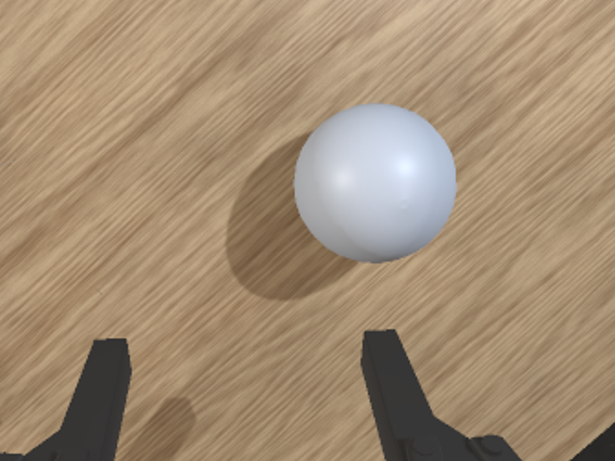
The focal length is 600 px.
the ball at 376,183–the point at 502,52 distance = 97 mm.
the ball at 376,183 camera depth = 190 mm.
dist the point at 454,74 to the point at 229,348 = 145 mm.
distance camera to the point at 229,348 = 256 mm.
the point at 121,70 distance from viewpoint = 212 mm.
